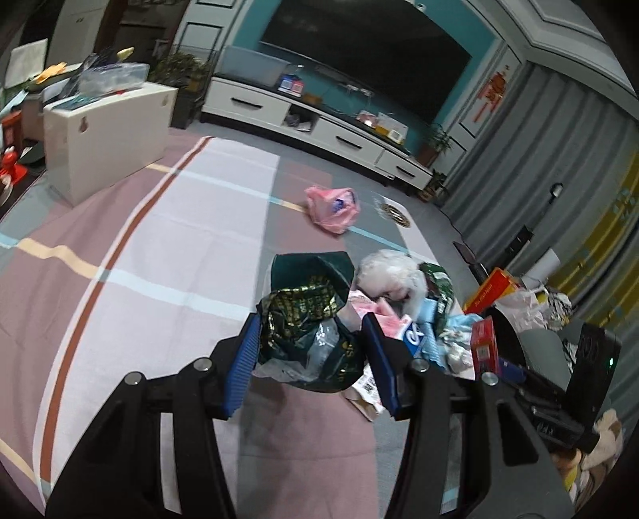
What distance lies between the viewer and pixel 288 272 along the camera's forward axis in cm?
12.5

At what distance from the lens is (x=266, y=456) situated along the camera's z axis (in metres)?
0.137

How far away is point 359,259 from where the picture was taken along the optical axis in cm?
36.1

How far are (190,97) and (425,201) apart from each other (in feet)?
7.817

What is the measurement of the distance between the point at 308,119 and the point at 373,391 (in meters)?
1.892

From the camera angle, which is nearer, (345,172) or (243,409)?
(243,409)

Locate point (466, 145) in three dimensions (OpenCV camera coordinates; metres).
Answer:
(1.727, -1.230, 2.094)

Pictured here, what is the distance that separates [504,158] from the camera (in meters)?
1.773

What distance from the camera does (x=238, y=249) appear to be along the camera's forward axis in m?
0.271

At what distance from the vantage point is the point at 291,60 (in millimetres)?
1460

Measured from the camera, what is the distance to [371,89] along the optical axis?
165.8 cm

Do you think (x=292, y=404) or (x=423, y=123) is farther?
(x=423, y=123)

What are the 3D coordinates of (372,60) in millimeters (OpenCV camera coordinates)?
(506, -1592, 1461)

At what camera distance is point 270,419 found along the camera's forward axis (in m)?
0.161

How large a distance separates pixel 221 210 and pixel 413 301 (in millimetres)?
275

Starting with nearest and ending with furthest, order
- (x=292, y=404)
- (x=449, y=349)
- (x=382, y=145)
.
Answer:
(x=292, y=404), (x=449, y=349), (x=382, y=145)

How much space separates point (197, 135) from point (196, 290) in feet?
1.199

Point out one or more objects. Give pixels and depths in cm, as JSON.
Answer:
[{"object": "crumpled dark green bag", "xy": [310, 319], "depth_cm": 10.9}]
